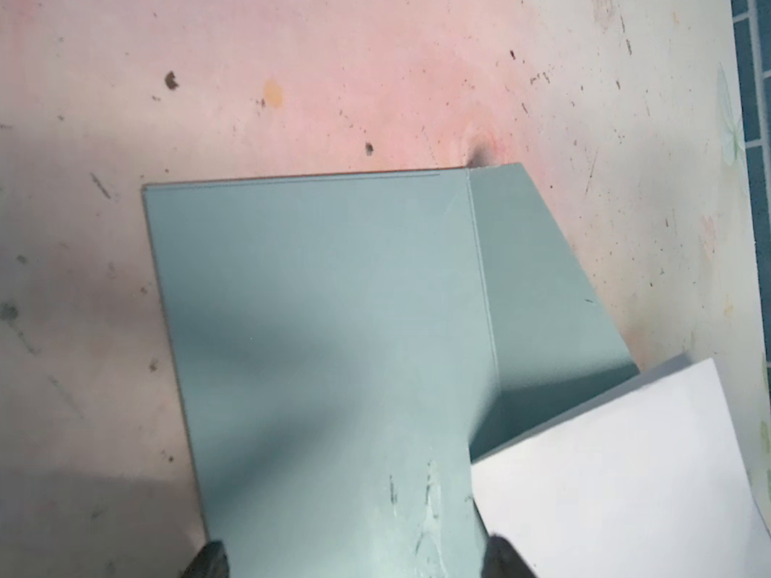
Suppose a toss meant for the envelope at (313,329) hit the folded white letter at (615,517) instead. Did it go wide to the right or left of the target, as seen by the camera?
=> Right
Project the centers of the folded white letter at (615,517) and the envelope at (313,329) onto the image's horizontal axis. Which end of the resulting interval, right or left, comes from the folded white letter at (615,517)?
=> Right
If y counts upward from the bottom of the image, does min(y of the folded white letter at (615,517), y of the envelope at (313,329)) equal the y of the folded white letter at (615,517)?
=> Yes
